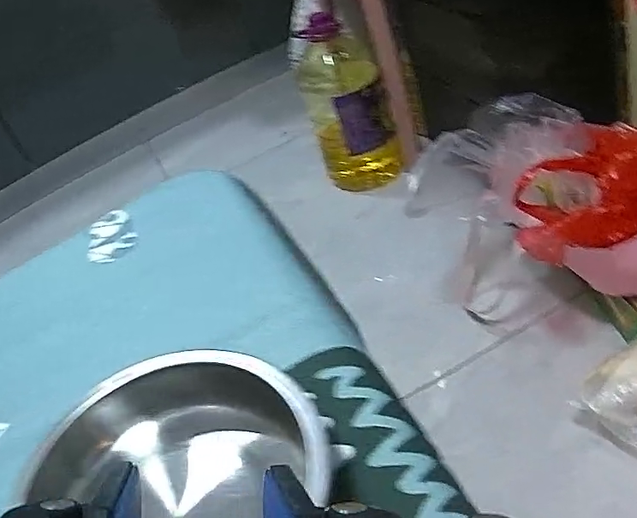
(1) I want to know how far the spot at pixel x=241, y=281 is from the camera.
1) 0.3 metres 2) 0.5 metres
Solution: 1
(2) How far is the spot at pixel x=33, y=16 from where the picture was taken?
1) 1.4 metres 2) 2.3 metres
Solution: 1
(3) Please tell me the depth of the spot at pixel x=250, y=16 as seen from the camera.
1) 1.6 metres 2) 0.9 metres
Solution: 1
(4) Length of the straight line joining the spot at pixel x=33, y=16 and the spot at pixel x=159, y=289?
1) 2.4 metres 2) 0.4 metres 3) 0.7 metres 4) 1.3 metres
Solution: 4
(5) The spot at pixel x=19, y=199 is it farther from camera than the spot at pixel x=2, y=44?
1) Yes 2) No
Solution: 1
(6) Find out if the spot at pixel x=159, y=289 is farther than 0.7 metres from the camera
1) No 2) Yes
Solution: 1
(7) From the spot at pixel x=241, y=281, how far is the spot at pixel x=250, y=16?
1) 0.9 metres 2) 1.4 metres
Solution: 2
